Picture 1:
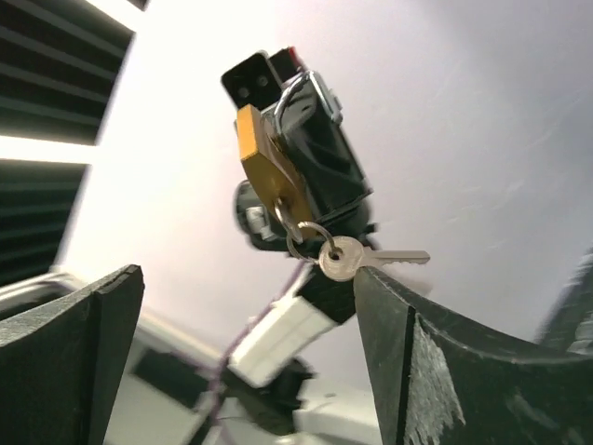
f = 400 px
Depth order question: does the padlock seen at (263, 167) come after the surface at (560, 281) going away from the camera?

No

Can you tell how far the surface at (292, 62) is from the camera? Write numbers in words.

Three hundred twenty-one millimetres

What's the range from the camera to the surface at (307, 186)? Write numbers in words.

Two hundred twenty-five millimetres

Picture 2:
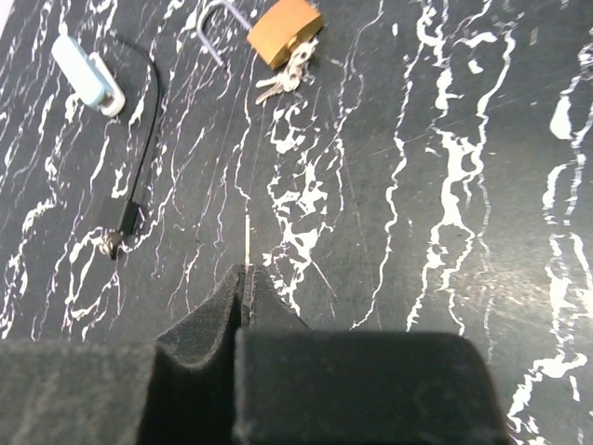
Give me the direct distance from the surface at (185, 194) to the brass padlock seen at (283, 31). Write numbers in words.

One hundred sixty-two millimetres

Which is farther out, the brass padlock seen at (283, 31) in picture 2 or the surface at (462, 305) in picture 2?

The brass padlock seen at (283, 31) in picture 2

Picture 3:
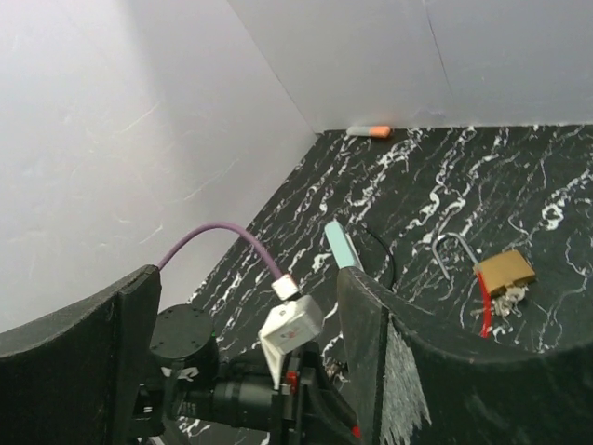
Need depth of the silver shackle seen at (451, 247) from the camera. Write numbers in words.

Five hundred ninety-three millimetres

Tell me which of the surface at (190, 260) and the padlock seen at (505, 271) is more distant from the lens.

The surface at (190, 260)

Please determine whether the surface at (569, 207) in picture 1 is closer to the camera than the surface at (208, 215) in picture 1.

Yes

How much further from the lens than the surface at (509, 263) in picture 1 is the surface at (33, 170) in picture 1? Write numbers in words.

One thousand five hundred fifty-two millimetres

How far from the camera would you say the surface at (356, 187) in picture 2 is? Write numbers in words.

Two hundred ninety-one millimetres

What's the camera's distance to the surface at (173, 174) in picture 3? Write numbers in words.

Eight hundred thirty-four millimetres

